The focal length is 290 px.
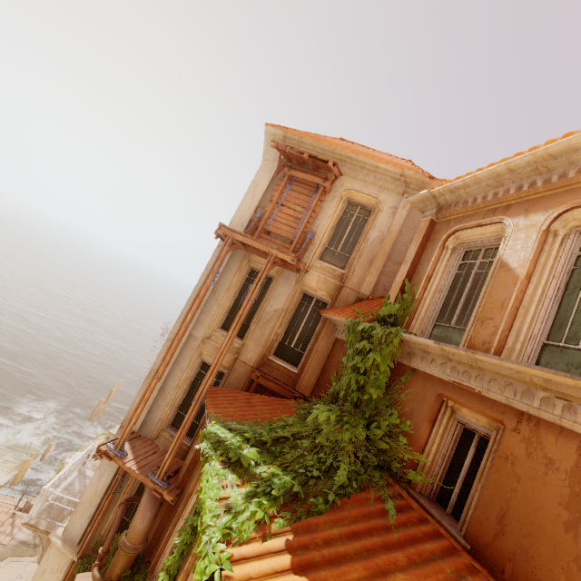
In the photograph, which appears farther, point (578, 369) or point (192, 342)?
point (192, 342)

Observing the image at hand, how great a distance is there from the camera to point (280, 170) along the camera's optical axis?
35.3ft

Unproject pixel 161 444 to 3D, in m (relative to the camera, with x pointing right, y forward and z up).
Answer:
(-4.46, 10.02, -5.31)

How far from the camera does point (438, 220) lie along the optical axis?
770 cm

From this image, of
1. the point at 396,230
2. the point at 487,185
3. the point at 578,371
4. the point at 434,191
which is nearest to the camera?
the point at 578,371

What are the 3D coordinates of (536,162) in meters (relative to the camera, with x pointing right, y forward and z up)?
(4.57, 5.41, 2.37)

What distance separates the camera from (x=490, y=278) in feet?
18.5

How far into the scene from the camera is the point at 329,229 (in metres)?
10.7

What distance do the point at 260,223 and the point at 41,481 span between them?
31.4m

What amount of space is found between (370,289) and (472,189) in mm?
4109

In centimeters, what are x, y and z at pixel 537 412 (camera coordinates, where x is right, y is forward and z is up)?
(334, 392, -165)

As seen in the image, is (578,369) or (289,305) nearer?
(578,369)

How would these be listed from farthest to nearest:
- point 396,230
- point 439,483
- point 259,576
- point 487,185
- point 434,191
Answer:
point 396,230, point 434,191, point 487,185, point 439,483, point 259,576

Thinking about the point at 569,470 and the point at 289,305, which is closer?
the point at 569,470

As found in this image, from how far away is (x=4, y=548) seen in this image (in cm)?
1280

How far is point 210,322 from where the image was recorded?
10.5m

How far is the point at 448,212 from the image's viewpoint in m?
7.30

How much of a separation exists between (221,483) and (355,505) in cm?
222

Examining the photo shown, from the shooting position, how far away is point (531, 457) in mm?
3852

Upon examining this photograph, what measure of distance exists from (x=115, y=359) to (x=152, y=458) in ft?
198

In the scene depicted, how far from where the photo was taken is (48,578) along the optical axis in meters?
9.31

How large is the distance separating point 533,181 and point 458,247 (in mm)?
1886

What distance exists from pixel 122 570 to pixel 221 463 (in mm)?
5275
